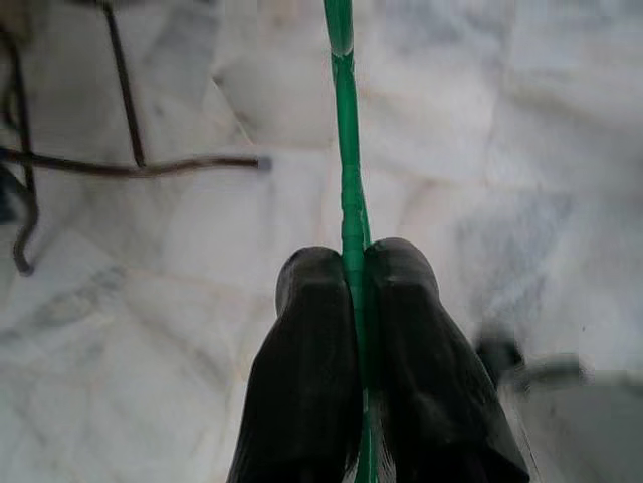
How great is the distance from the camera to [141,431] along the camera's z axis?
0.789m

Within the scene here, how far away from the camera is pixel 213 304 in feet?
2.558

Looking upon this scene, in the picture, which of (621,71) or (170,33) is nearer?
(621,71)

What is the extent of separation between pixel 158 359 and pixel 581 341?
2.413 feet

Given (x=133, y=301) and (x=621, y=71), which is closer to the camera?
(x=621, y=71)

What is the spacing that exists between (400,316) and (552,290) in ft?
2.109

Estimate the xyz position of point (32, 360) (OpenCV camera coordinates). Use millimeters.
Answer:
(-633, 255, 879)

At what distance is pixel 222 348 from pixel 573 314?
58.4 centimetres

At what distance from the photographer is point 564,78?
0.663 metres

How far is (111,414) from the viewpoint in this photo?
81.4 centimetres

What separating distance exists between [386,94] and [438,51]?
11.8 centimetres

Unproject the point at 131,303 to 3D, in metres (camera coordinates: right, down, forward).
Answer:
(-0.402, 0.126, 0.843)

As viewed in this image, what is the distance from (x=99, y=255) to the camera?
34.78 inches

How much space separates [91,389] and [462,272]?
765 millimetres

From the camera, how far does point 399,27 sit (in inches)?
30.21

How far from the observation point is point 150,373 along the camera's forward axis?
2.627 feet

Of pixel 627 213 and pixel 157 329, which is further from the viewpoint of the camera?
pixel 157 329

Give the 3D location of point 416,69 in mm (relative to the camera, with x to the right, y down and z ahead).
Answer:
(165, -312, 739)

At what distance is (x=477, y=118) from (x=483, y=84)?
0.208 ft

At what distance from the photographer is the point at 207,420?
74.3cm

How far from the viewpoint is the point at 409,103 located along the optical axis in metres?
0.731
